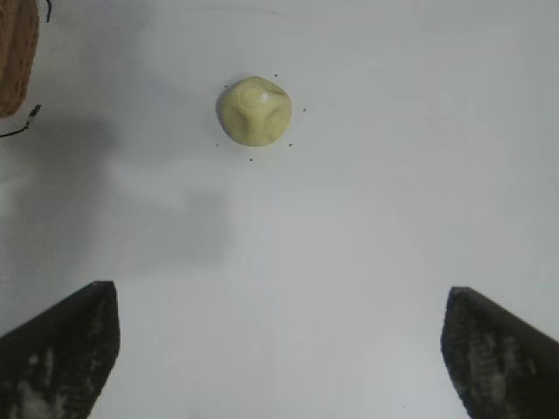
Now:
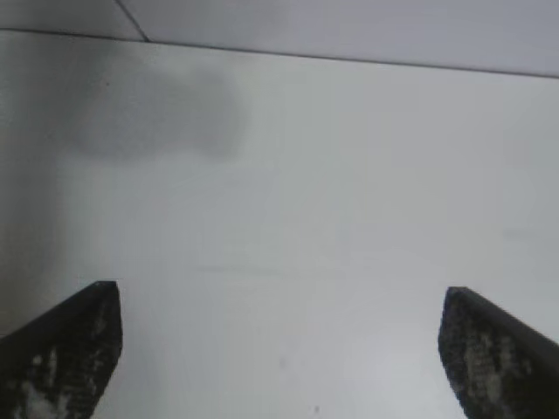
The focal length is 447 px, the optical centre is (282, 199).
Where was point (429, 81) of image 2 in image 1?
out of view
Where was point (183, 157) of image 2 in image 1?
out of view
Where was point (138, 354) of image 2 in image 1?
[156, 67]
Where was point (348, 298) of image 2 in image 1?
[326, 25]
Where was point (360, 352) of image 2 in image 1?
[337, 64]
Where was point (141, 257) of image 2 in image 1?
out of view
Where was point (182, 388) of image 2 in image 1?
[192, 92]
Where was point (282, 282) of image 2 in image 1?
[273, 13]
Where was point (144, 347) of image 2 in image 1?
[162, 62]
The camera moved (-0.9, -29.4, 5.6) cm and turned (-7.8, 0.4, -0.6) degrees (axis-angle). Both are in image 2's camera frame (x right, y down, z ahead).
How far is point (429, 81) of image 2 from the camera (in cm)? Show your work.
Match in image 1: out of view, so can't triangulate
Estimated depth ≈ 35.0 cm
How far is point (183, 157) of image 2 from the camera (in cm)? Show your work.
Match in image 1: out of view, so can't triangulate
Estimated depth ≈ 34.5 cm
